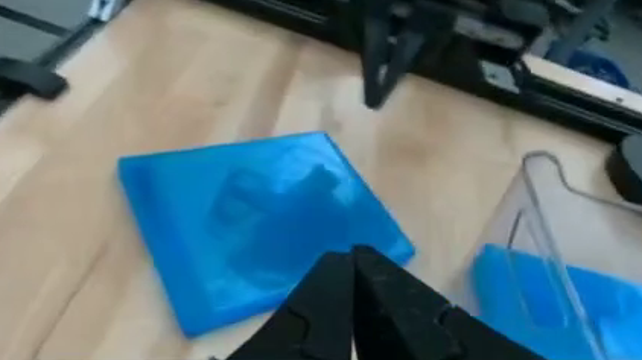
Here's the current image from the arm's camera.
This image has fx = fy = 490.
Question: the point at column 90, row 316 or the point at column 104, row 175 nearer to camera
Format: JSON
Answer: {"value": "point at column 90, row 316"}

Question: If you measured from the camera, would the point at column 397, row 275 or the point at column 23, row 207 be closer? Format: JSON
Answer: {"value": "point at column 397, row 275"}

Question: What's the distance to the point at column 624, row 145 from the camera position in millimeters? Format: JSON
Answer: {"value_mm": 546}

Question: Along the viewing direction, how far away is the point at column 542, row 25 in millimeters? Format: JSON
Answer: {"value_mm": 320}

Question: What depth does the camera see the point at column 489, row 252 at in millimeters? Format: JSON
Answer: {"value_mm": 347}

